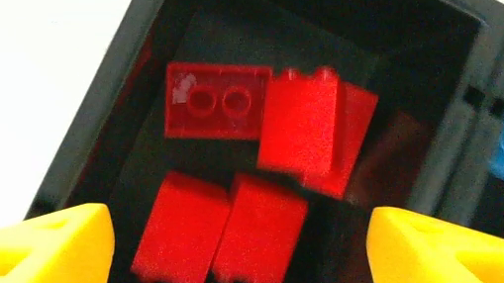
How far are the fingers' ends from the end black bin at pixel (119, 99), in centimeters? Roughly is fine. approximately 6 centimeters
